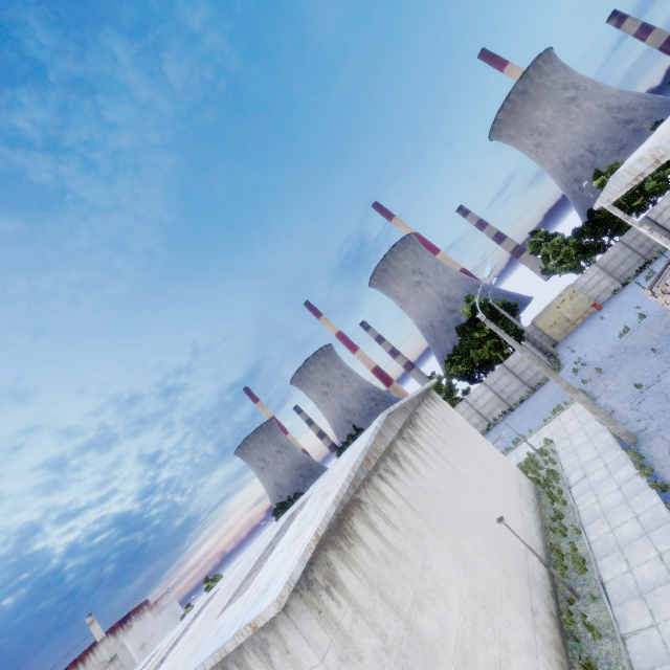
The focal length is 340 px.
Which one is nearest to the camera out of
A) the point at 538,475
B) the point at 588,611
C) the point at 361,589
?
the point at 361,589

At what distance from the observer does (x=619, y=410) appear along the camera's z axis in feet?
60.5

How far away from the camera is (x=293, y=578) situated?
6.58 m

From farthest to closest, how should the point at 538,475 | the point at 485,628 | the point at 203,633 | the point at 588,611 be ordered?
the point at 538,475
the point at 588,611
the point at 203,633
the point at 485,628

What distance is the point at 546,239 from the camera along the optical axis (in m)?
50.5

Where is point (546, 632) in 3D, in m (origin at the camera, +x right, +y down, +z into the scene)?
(6.66, 9.36, 10.53)

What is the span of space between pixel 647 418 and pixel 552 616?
10.5 meters

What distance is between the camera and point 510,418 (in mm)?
32344

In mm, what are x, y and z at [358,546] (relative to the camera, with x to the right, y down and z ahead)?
(618, 5562, 8789)

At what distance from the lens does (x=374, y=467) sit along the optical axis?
1172 centimetres

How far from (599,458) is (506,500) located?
5477 millimetres

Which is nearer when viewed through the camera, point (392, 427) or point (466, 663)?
point (466, 663)

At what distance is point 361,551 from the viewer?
28.7ft

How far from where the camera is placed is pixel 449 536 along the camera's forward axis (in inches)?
444

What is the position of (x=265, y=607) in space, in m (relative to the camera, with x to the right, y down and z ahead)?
(-1.31, 5.12, 6.29)

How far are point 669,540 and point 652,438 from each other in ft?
18.7

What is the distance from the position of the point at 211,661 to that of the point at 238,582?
569cm

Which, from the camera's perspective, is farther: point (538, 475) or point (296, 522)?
point (538, 475)

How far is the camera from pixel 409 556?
31.4ft

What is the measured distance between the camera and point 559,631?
10.9 meters

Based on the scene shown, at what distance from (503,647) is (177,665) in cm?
933

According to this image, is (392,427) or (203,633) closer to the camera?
(203,633)

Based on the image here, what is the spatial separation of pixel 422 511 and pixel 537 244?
5276cm
